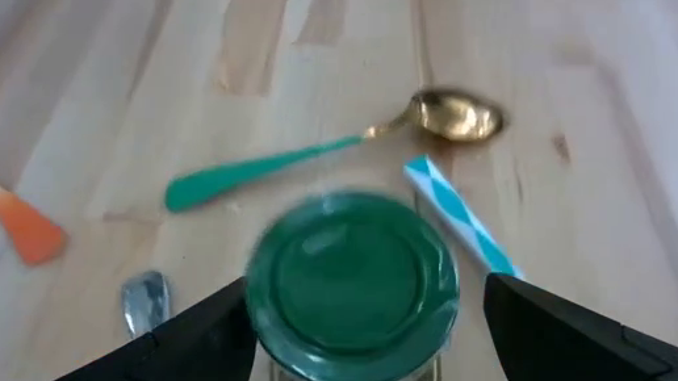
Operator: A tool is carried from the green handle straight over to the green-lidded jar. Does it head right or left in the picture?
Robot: right
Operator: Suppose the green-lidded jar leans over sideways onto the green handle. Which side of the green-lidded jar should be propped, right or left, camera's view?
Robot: left
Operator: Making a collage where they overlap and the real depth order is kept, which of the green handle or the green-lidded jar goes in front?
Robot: the green-lidded jar
